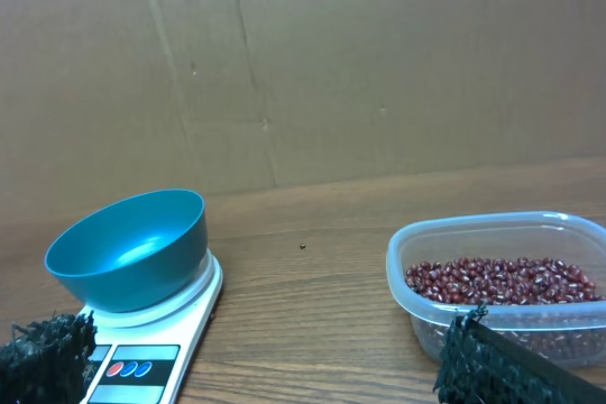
Operator: Move the end effector until it points at the white scale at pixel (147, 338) — how far in each direction, sideways and vertical?
Robot: left by 11.8 cm, then down by 18.9 cm
Operator: Please report the distance between the lens and the white scale.
Robot: 34.2 cm
Operator: By how much should the gripper move forward to bring its tips level with the blue bowl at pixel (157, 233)?
Robot: 32.6 cm
Operator: gripper has to go left to reach the blue bowl? True or false?
Robot: true
